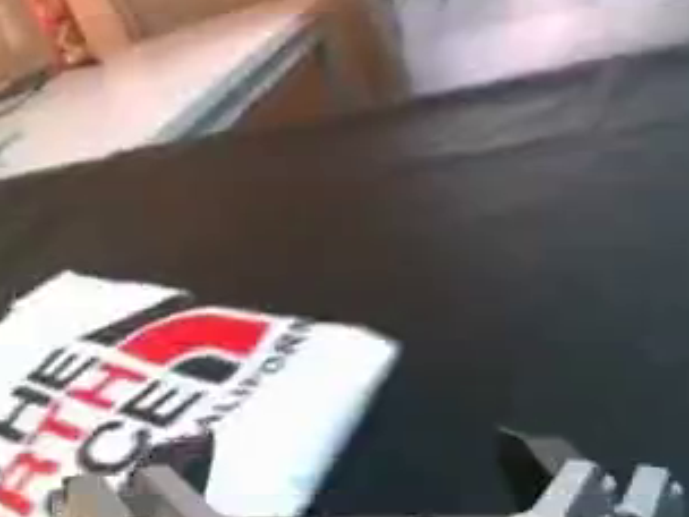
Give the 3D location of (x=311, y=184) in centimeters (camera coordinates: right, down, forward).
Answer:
(-2.5, -5.5, 55.9)

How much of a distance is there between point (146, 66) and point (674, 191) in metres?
1.022

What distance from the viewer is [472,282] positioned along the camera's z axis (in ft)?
1.241

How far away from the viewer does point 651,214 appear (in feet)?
1.219

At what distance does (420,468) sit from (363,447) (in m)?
0.029

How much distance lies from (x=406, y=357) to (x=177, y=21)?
1.390 meters

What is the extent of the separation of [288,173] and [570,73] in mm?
225

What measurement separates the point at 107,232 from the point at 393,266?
1.029 feet

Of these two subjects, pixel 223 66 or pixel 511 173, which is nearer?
pixel 511 173

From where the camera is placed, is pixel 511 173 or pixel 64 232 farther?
pixel 64 232

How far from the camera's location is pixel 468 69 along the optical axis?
3168mm

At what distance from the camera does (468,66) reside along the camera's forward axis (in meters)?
3.194

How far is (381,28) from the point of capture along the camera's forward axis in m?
1.117

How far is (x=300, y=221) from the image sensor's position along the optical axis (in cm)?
51.2

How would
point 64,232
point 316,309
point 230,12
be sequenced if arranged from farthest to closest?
1. point 230,12
2. point 64,232
3. point 316,309

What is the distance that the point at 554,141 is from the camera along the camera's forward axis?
0.477 metres

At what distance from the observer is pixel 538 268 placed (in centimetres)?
36.7

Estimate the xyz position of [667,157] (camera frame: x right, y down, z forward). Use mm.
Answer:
(177, -55, 411)

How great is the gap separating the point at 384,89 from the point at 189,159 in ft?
1.780

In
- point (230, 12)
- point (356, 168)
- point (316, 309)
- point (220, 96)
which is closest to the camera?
point (316, 309)

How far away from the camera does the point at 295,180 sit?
578 mm

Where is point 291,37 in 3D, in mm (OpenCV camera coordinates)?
(-80, -328, 1100)

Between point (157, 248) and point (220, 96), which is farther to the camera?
point (220, 96)
